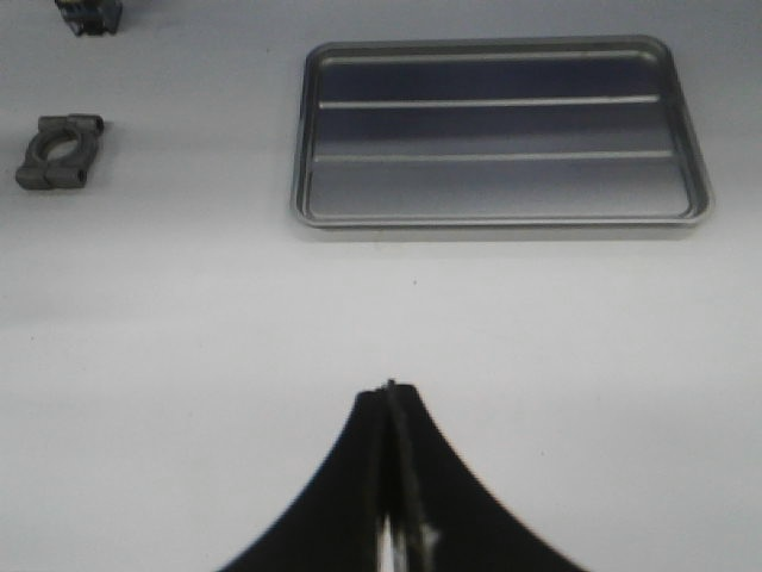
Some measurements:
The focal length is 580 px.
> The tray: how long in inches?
9.3
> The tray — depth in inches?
14.2
